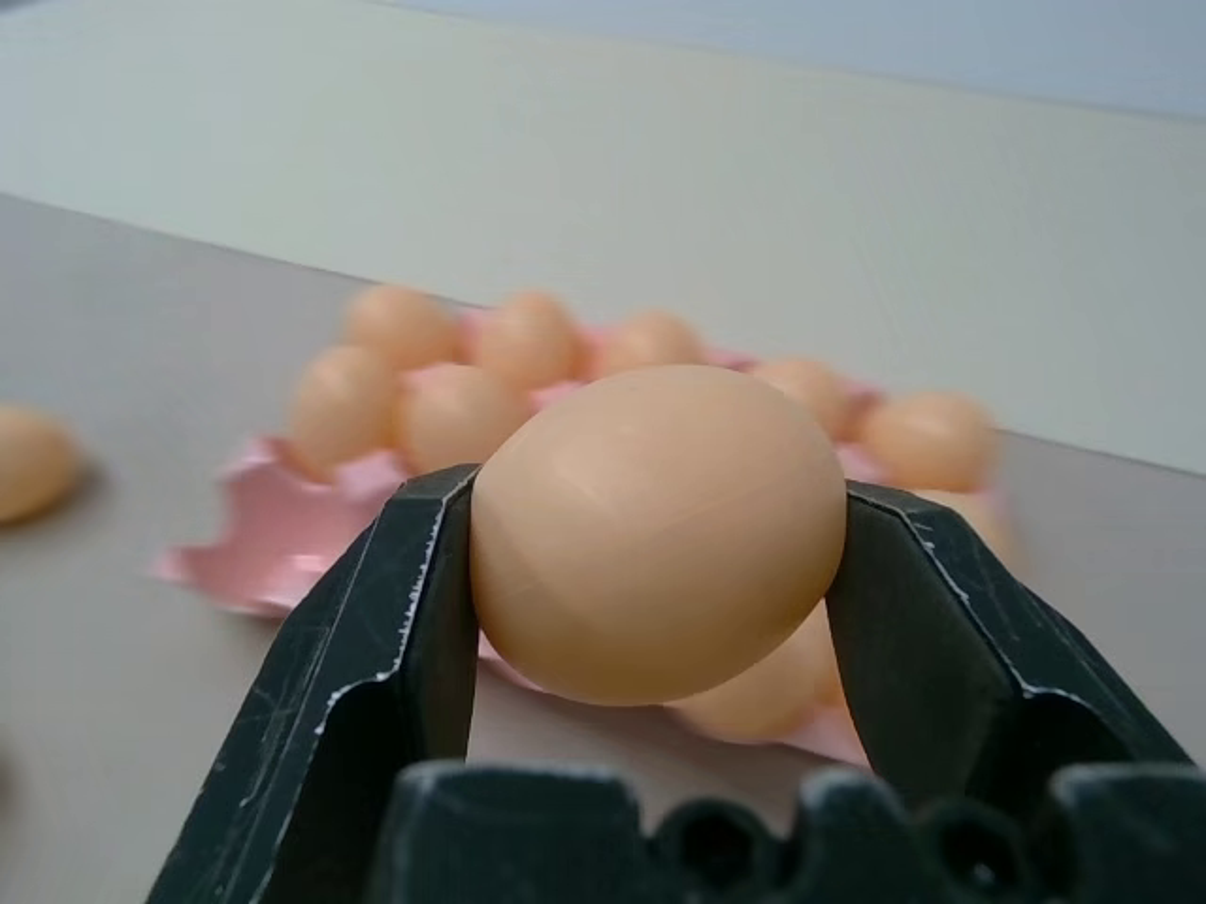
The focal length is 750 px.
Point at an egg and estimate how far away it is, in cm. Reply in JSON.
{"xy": [660, 518], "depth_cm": 7.9}
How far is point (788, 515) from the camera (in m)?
0.082
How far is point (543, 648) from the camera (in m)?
0.082
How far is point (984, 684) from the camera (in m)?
0.063
